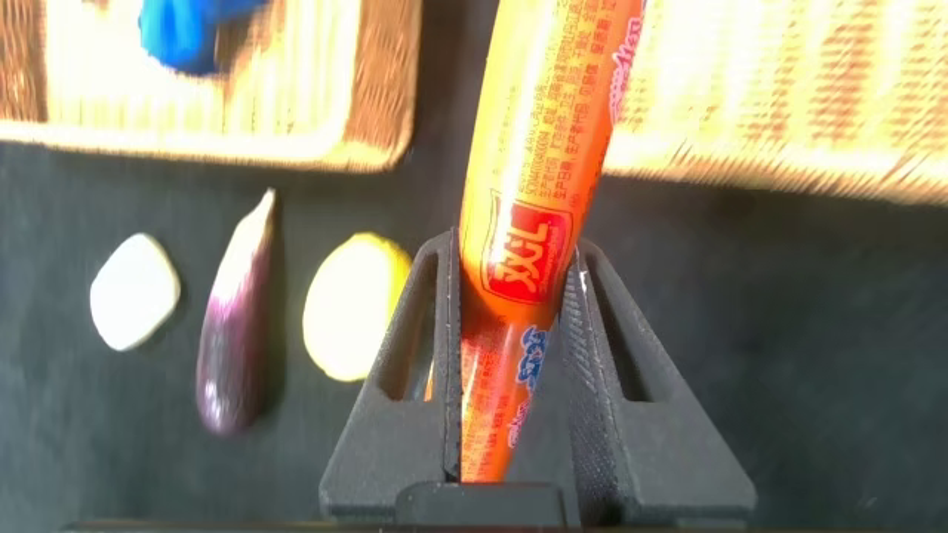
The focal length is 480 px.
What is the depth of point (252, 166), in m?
0.36
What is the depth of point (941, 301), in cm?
20.8
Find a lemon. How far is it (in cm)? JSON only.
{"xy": [360, 279], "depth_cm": 26.6}
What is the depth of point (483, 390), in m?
0.13
